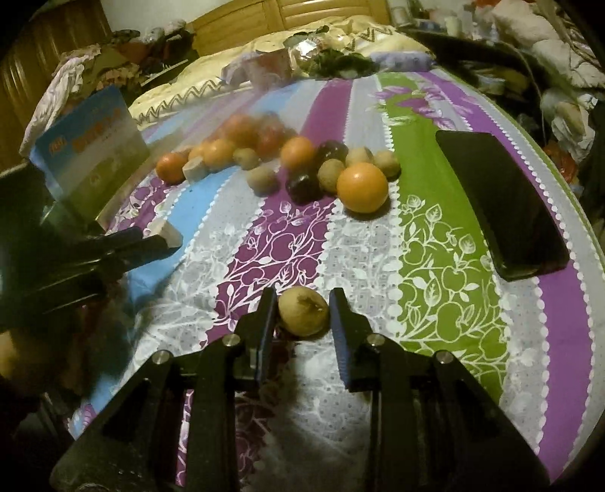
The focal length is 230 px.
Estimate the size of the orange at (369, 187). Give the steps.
Physical size ≈ 3.5 cm
Opposite edges: (336, 187), (388, 187)
Size in the image = 388 - 336 = 52 px
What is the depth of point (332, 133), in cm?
23.8
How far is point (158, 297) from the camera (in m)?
0.154
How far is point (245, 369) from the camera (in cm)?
6.9
